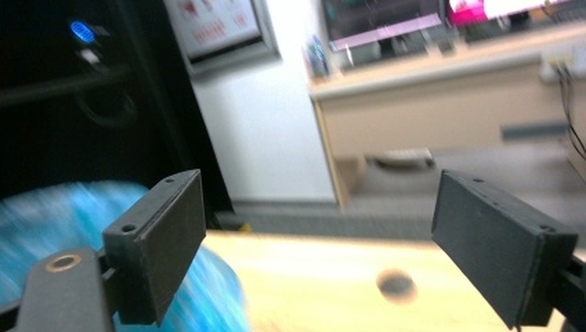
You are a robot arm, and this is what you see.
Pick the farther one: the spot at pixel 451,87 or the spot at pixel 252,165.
The spot at pixel 252,165
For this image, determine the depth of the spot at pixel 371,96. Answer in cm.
140 cm
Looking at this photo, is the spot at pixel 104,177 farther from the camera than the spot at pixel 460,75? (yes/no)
Yes
